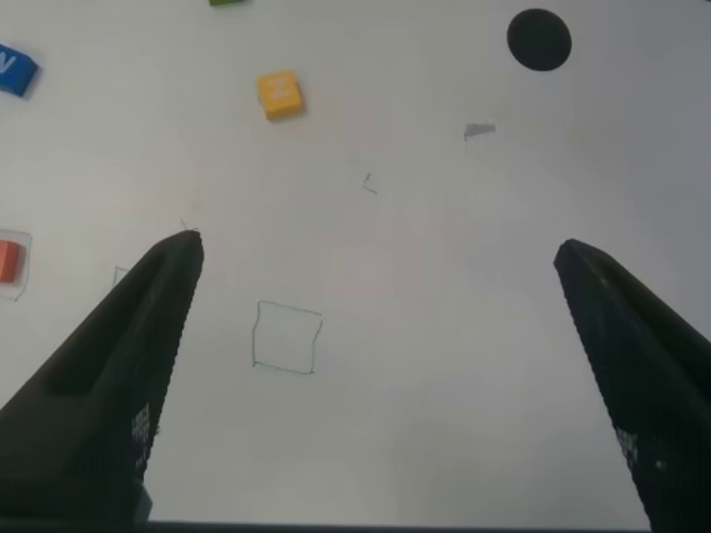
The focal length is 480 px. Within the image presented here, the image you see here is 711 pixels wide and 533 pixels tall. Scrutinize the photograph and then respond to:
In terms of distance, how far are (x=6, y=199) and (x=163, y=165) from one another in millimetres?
118

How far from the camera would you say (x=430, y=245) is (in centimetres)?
39.0

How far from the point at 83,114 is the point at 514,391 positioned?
40.2cm

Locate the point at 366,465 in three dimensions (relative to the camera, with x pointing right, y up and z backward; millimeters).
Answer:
(8, -151, -362)

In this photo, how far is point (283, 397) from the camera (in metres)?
0.361

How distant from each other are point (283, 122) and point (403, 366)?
0.217m

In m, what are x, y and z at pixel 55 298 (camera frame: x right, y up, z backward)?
(-0.223, -0.024, -0.348)

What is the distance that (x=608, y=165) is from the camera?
16.46 inches

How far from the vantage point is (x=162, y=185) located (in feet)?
1.210

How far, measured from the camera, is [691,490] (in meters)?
0.075

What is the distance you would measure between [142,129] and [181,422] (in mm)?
227

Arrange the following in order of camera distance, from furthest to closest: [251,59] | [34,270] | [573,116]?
[573,116], [251,59], [34,270]

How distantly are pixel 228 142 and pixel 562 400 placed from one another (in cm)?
33.6

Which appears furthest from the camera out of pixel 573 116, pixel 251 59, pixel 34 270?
pixel 573 116

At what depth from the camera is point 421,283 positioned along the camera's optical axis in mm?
385

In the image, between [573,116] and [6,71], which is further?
[573,116]

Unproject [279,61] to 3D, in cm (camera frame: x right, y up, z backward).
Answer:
(-6.3, 16.8, -39.3)

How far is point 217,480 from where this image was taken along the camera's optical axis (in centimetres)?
34.7

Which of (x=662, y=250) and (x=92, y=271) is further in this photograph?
(x=662, y=250)

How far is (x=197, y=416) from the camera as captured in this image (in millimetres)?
351

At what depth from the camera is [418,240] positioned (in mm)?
389

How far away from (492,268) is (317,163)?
165 mm

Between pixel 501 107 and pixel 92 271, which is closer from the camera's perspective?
pixel 92 271
